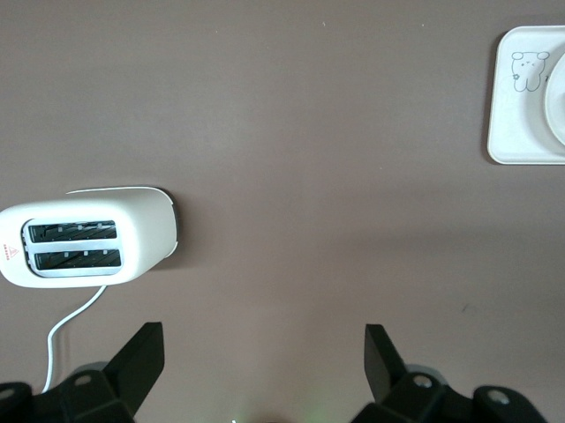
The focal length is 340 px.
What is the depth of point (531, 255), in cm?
62.5
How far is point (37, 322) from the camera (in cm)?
68.4
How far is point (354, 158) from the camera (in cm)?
60.7
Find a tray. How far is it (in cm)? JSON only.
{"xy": [523, 138], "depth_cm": 58.7}
